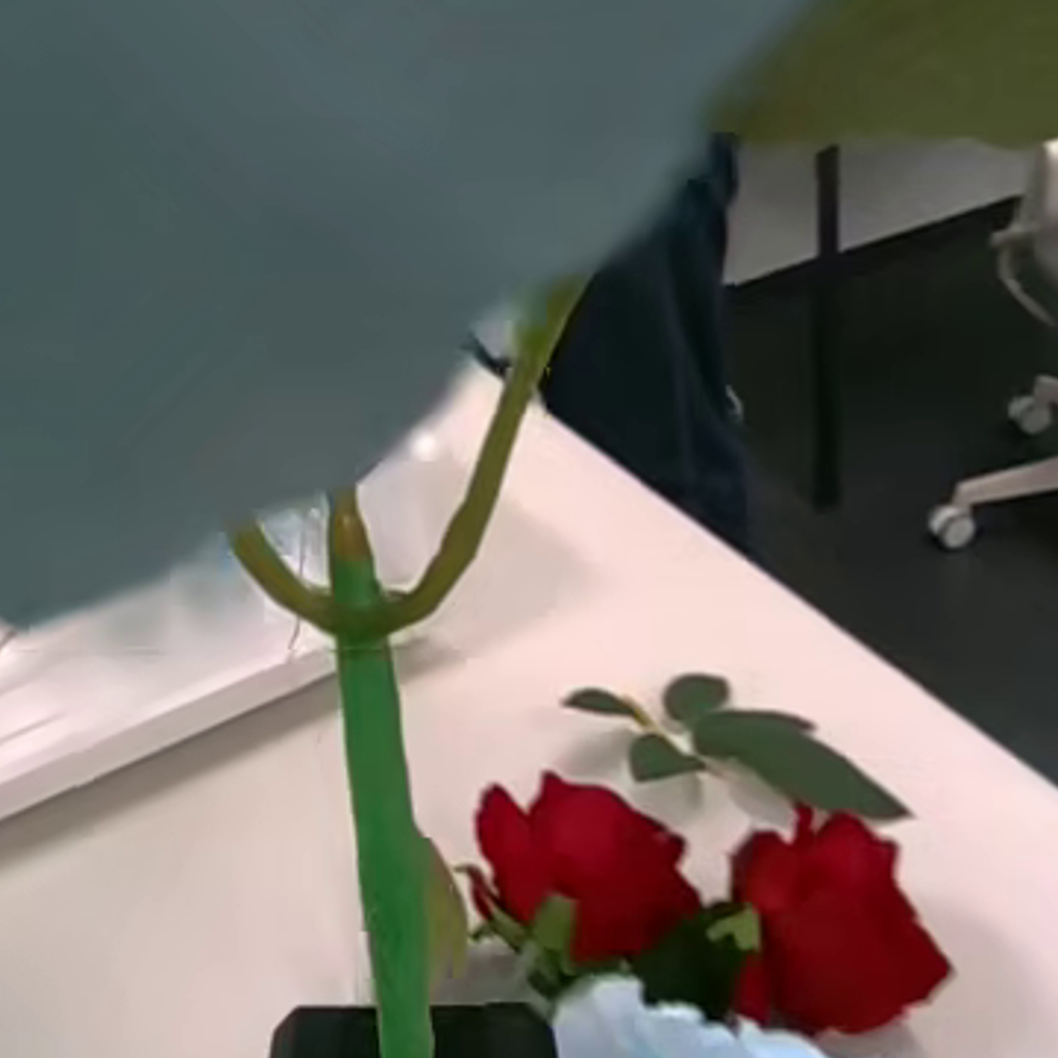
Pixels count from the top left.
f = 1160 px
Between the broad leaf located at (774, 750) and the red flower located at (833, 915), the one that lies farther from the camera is the broad leaf.
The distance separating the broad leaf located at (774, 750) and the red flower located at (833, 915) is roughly 15.1 cm.
